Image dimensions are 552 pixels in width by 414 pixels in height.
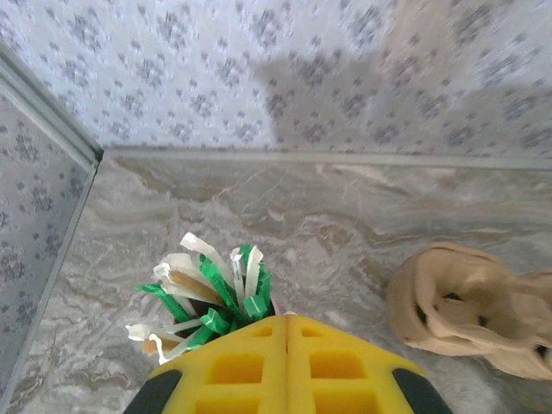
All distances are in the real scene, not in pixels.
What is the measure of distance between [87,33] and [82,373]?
45.2 cm

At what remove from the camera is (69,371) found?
464 mm

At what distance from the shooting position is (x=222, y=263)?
306 mm

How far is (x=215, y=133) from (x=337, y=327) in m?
0.371

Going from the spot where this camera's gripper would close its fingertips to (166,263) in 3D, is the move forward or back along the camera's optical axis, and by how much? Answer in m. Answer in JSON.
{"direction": "forward", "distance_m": 0.212}

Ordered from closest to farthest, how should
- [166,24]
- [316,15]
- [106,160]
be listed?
1. [316,15]
2. [166,24]
3. [106,160]

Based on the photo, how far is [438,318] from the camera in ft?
0.952

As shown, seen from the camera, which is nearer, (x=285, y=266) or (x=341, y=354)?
(x=341, y=354)

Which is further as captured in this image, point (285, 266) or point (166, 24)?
point (285, 266)

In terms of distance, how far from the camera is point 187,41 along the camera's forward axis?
16.74 inches

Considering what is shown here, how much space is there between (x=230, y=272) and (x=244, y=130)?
32.1cm

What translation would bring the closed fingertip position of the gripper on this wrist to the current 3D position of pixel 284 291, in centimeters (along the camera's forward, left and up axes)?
(39.5, -0.4, -8.5)

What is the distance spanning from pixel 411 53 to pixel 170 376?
453mm

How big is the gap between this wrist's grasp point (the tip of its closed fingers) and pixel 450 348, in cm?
31.9

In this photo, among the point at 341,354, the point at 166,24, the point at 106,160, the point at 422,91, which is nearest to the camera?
the point at 341,354

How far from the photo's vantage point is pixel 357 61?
0.431 metres

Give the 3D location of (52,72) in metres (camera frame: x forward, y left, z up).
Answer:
(0.490, 0.334, 0.197)

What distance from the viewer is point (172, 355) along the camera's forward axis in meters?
0.269

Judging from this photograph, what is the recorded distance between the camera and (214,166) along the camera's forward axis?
595 millimetres

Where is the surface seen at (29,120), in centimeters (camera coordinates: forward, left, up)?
(52.9, 39.6, 13.8)

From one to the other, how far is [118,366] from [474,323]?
447 mm

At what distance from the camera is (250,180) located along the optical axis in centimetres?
57.6

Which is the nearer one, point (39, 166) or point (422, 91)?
point (422, 91)

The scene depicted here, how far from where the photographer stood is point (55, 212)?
589mm

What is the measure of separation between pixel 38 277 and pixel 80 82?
32.6 centimetres

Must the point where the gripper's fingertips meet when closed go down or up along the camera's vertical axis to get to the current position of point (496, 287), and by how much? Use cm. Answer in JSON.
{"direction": "down", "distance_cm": 4.6}

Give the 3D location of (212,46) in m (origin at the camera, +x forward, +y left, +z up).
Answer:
(0.427, 0.086, 0.205)
